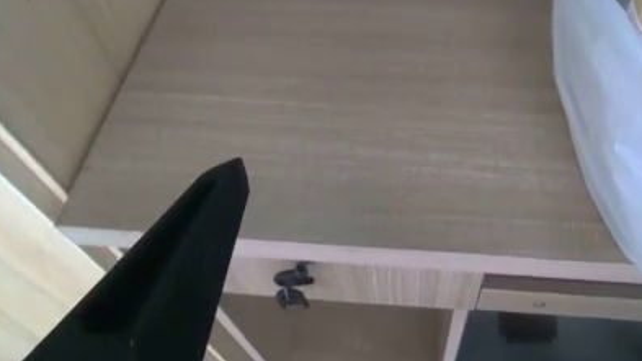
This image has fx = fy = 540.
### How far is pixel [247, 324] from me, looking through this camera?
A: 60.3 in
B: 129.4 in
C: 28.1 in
C

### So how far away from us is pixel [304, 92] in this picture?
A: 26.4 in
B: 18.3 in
B

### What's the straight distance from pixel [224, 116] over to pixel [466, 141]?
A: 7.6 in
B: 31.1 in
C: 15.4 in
A

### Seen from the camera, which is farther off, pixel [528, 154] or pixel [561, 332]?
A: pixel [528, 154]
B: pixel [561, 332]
B

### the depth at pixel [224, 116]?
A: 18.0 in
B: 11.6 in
A

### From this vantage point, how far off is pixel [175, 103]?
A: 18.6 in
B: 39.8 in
A

